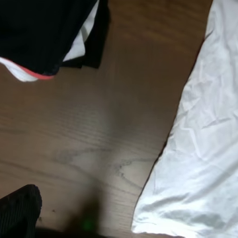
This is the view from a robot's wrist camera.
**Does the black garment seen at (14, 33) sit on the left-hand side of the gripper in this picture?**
Yes.

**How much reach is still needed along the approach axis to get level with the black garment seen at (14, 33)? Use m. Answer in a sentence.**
The black garment seen at (14, 33) lies ahead of the gripper tips, along the gripper axis, by 0.178m.

